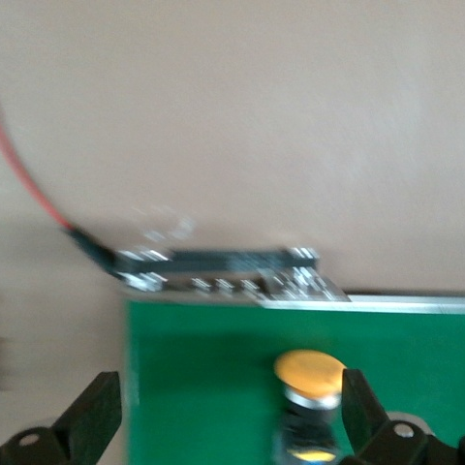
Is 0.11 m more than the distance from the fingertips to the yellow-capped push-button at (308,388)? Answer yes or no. Yes.
